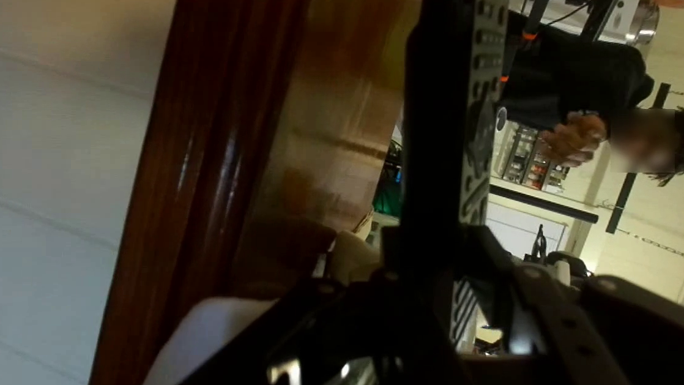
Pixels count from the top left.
Seen from the camera, point <475, 147> lies at a depth of 15.5 cm.
Looking through the camera, point <331, 152> is about 22.6 cm away.
From where the picture was taken, point <142, 284> is about 15.8 cm away.
In this image, the depth of the remote controller seen at <440, 119> is roughly 14.5 cm.
In camera coordinates, the shelf seen at <208, 169> has a depth of 15.3 cm.
From the lens, point <22, 74> is about 25.6 cm away.
The distance separating the remote controller seen at <440, 119> and the shelf seen at <208, 169> is roughly 7.9 cm.
